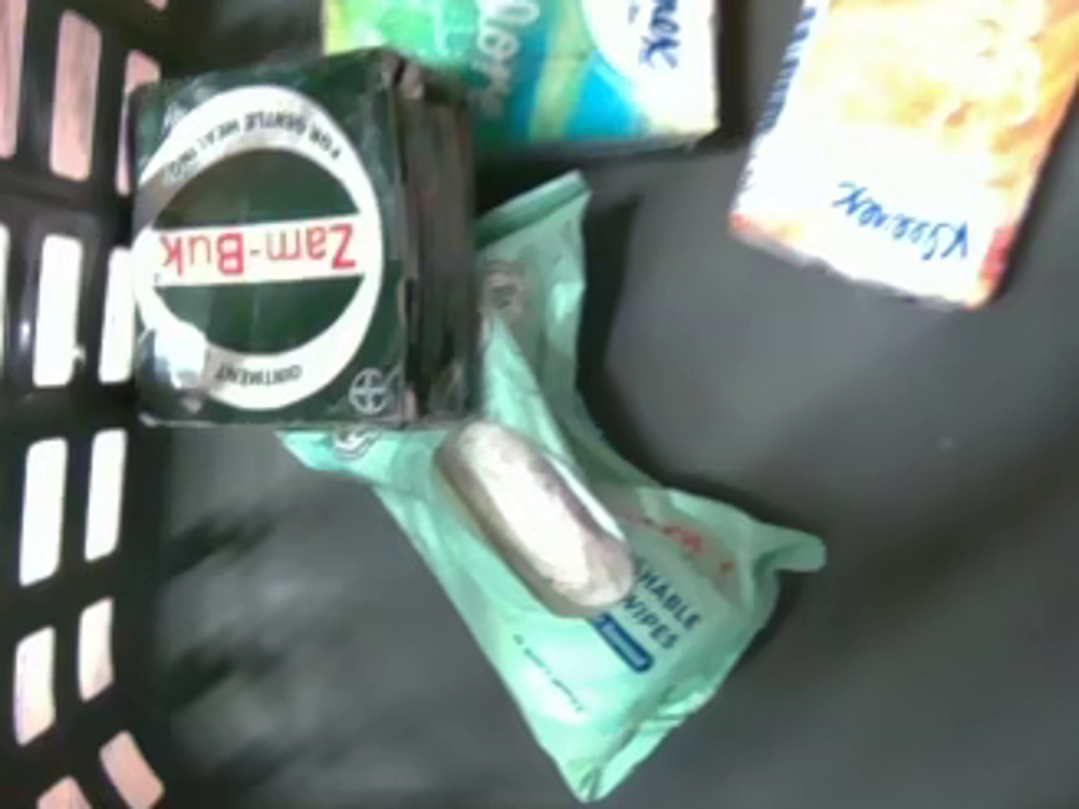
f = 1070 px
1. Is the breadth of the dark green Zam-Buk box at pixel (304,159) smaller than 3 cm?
No.
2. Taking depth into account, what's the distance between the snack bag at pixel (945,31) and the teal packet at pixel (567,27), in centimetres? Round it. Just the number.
7
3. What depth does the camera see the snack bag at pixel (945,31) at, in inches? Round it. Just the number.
8
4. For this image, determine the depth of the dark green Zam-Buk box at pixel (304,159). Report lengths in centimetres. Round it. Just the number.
18
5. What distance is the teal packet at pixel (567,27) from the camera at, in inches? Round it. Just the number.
8
